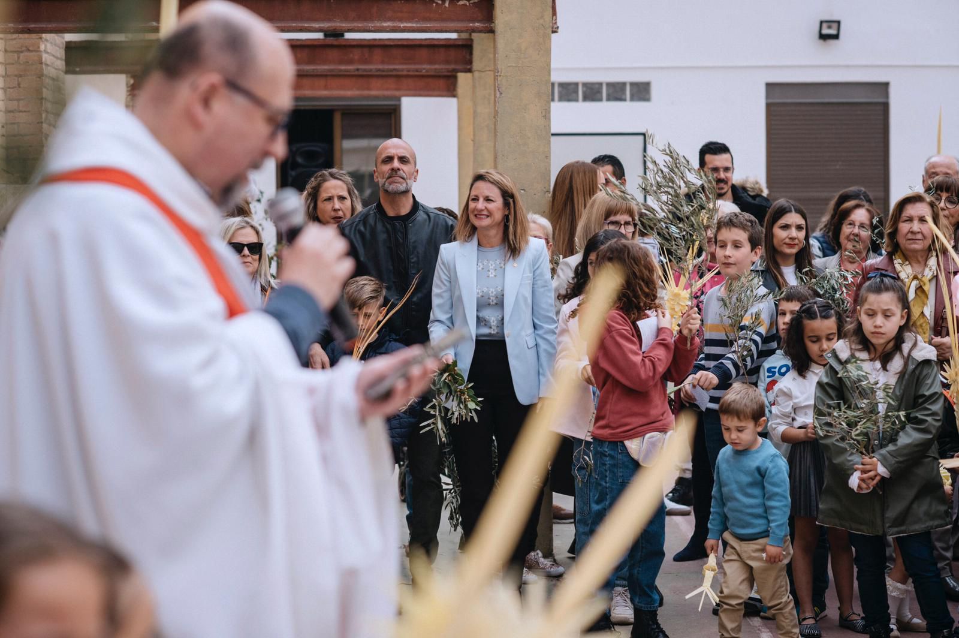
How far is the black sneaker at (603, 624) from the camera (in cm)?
546.1
